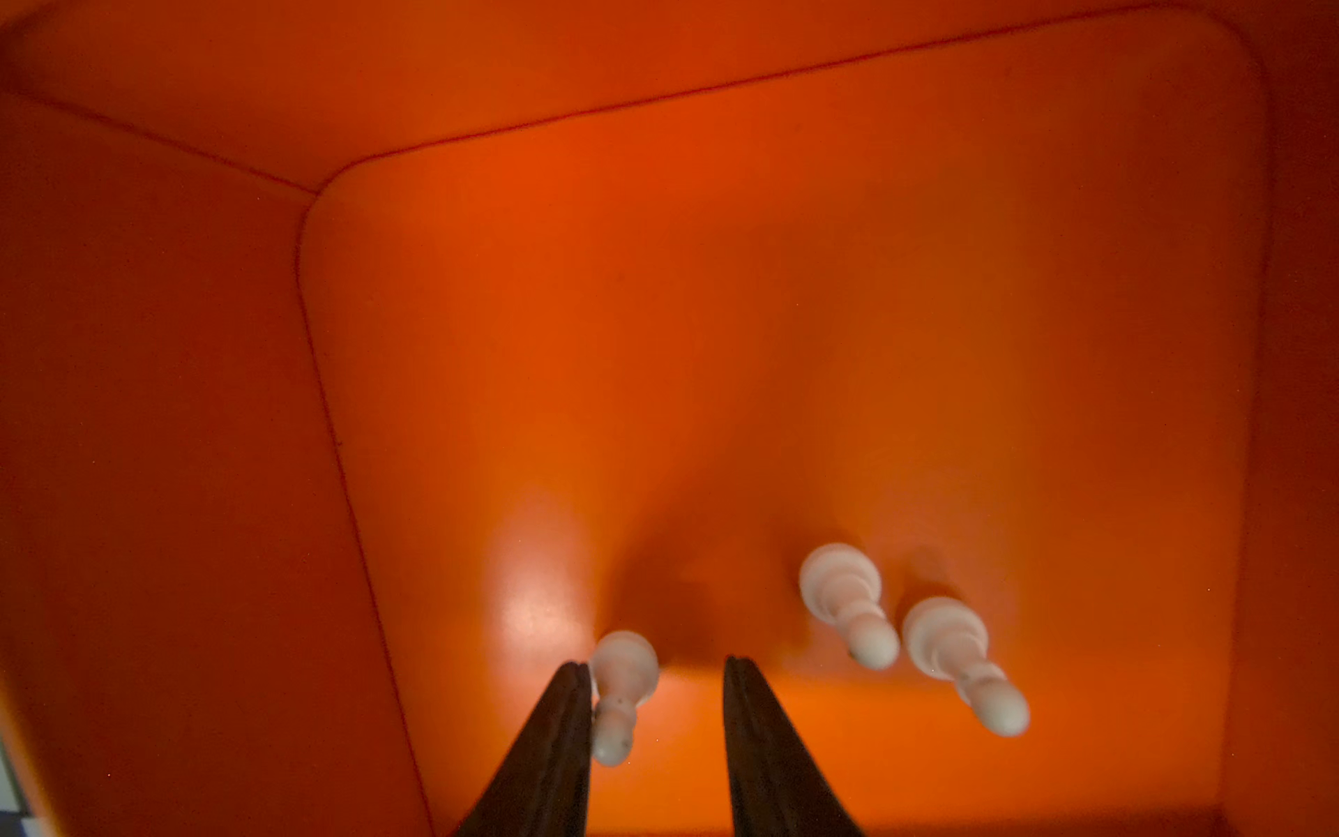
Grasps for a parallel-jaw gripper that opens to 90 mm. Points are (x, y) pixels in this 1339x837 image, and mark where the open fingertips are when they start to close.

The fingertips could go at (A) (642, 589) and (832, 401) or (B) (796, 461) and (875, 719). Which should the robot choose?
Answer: B

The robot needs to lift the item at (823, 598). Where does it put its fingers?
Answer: [[728, 656], [970, 522]]

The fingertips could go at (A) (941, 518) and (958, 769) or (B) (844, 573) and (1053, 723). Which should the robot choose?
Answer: A

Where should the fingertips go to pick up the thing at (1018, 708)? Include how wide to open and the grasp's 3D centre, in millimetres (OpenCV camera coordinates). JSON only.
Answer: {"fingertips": [[891, 697], [1020, 592]], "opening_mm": 32, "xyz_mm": [60, 43, 94]}

